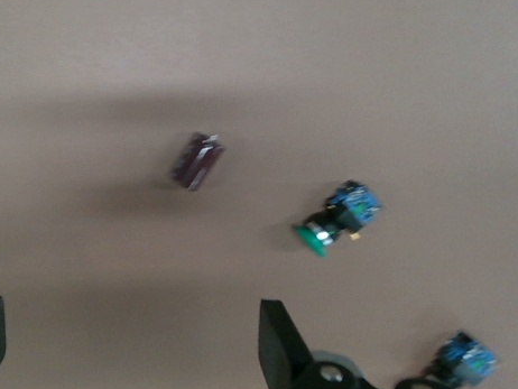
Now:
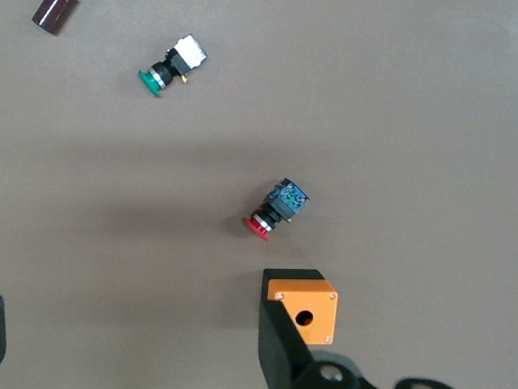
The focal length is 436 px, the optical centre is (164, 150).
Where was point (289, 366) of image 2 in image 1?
on the gripper
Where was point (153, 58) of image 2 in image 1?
[308, 208]
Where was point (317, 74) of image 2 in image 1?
[500, 213]
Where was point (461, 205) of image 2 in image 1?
out of view
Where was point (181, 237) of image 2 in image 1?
out of view
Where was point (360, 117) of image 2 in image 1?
out of view
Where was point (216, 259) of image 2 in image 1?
out of view
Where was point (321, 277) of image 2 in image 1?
out of view
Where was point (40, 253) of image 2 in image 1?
out of view
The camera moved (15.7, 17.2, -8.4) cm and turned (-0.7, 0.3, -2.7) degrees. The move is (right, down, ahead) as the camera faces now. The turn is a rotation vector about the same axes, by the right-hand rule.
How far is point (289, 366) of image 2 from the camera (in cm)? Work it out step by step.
Match in image 1: it moves with the camera, so can't triangulate
Depth by eye ≈ 11.3 cm
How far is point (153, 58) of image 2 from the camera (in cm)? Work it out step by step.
Match in image 1: (308, 208)
Lens distortion: small
Without the rotation = (308, 208) rotated by (0.7, -0.3, 2.7) degrees = (302, 209)
Disparity in y = 209 − 58 = 151 px
Pixels from centre = 209 − 150 = 59 px
Depth = (focal length × move down − pixels from centre × move ahead) / disparity = (436 × 17.2 − 59 × (-8.4)) / 151 = (7499.2 − (-495.6)) / 151 = 7994.8 / 151 = 52.9 cm
